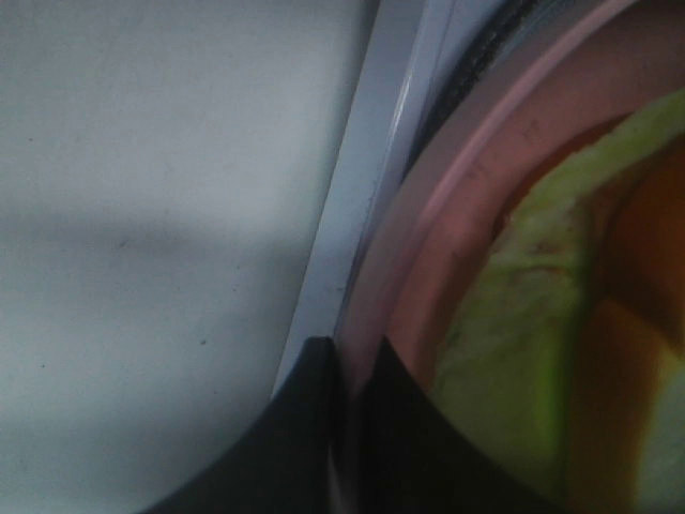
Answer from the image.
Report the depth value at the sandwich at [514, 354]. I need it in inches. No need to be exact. 6 inches
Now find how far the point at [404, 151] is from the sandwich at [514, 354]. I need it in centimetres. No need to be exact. 7 centimetres
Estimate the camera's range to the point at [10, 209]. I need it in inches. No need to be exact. 6 inches
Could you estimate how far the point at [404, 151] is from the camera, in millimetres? 159 millimetres
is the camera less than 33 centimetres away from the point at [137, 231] yes
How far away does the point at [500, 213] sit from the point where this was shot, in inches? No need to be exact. 5 inches
